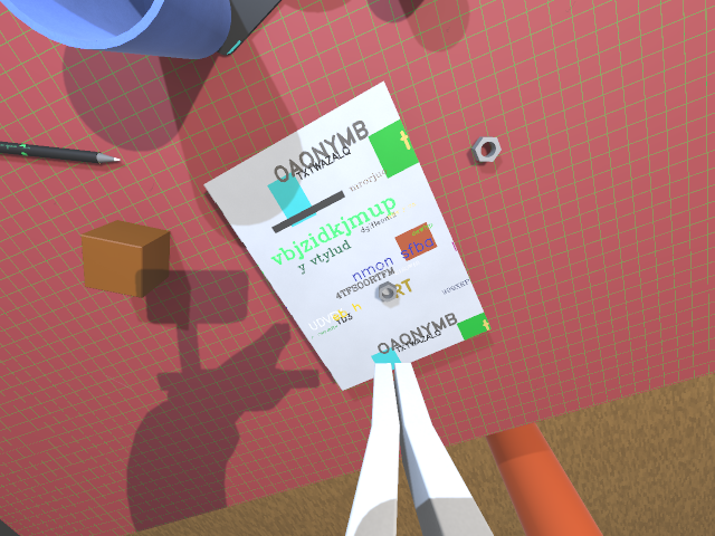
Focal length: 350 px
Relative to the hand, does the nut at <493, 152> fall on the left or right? Right
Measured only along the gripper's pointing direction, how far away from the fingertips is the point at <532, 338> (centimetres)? 17.0cm
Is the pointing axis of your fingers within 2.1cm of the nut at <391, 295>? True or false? False
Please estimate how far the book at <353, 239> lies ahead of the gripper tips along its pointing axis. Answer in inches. 5.8in
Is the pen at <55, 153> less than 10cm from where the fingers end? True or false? False
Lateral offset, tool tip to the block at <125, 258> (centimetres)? Left 17.0cm
